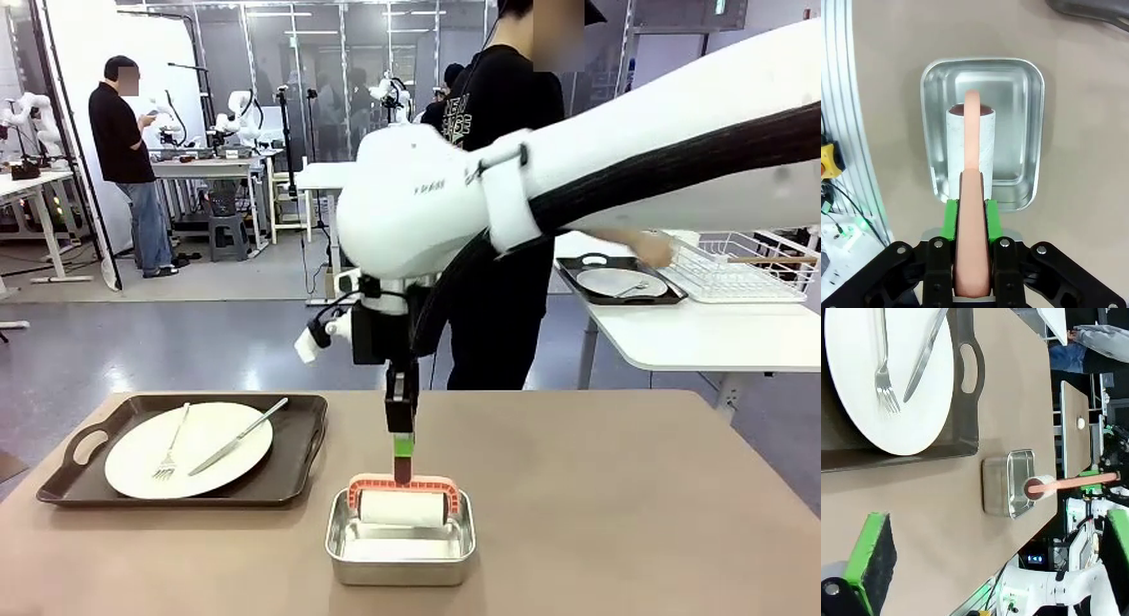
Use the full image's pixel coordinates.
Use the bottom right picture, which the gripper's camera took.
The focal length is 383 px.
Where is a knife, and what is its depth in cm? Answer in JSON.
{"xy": [931, 346], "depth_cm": 50.5}
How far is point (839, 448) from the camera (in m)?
0.357
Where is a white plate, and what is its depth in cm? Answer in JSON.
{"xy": [848, 335], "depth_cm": 36.1}
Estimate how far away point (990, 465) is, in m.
0.677
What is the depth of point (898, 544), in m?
0.439
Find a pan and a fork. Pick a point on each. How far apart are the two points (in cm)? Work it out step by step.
Pan: pixel (999, 486), depth ≈ 66.3 cm
Fork: pixel (882, 314), depth ≈ 41.0 cm
Difference across the image ≈ 27.5 cm
Depth difference = 66.3 - 41.0 = 25.3 cm
Straight-line distance = sqrt(difference across the image^2 + depth difference^2) = sqrt(27.5^2 + 25.3^2) = 37.4 cm
